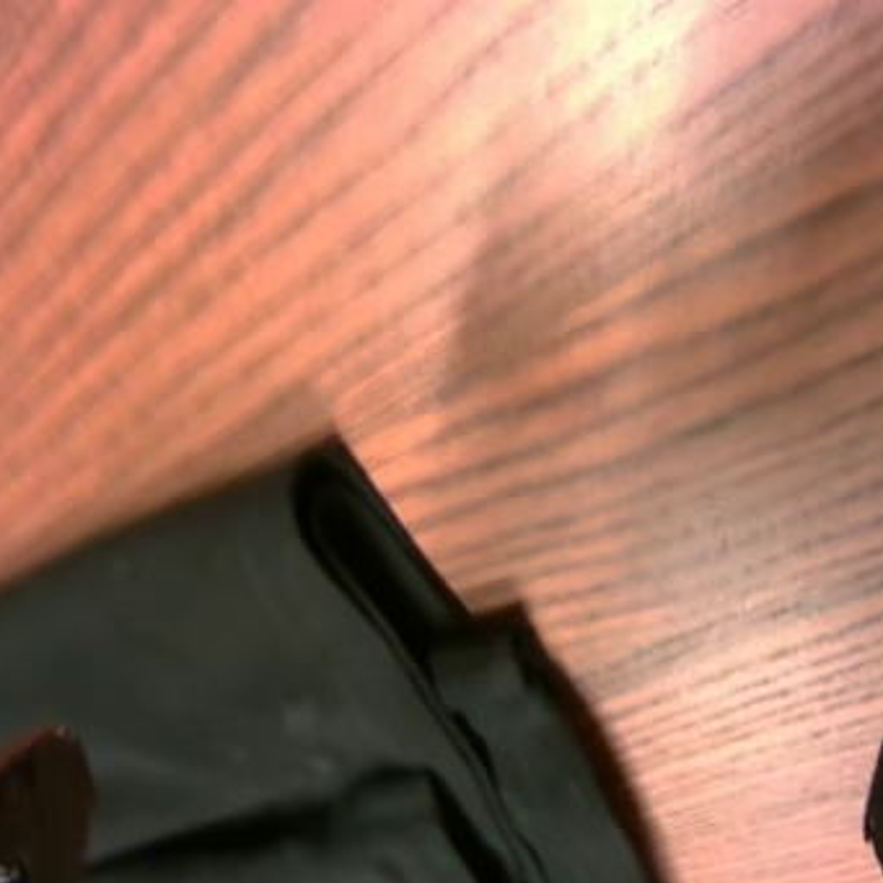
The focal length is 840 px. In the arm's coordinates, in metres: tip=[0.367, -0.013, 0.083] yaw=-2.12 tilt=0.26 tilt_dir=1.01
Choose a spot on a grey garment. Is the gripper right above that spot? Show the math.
Grey garment: pixel (218, 643)
Where the gripper would land: (593, 455)
Error right in the picture: about -0.095 m
Error up in the picture: about -0.064 m
Picture right, in the arm's axes = (cos(yaw), sin(yaw)) = (cos(-2.12), sin(-2.12)) = (-0.522, -0.853)
Picture up, in the arm's axes = (-sin(yaw), cos(yaw)) = (0.853, -0.522)
Move = error right * picture right + error up * picture up = -0.095 * (-0.522, -0.853) + (-0.064) * (0.853, -0.522) = (-0.005, 0.114) m
Goal = tip + move = (0.367, -0.013) + (-0.005, 0.114) = (0.362, 0.101) m
Length of the move = sqrt((-0.005)^2 + 0.114^2) = 0.114 m
Lined up (within 0.02 m)? 0.114 >= 0.02, so no
